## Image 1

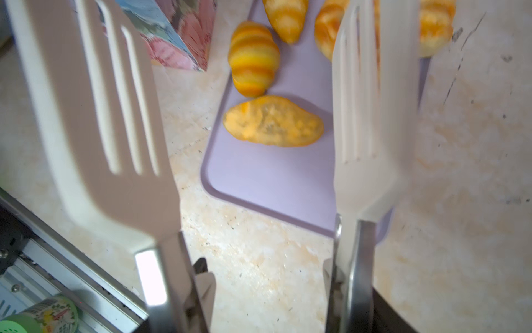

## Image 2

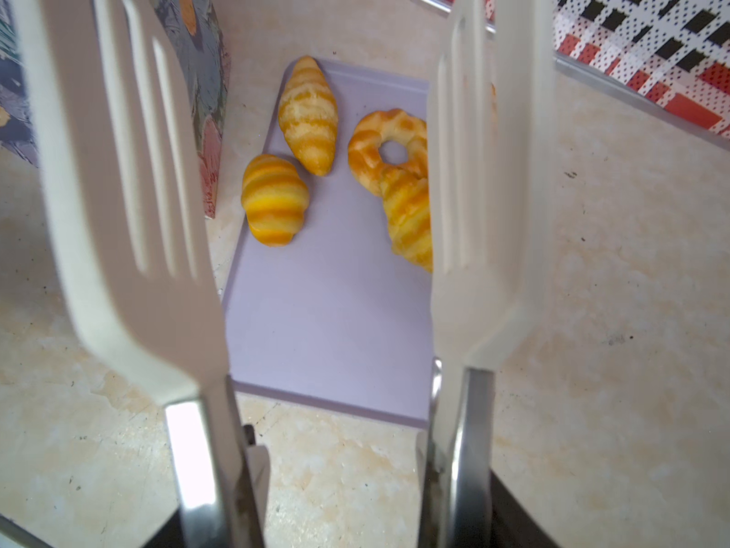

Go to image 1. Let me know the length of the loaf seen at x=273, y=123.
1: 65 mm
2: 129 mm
2

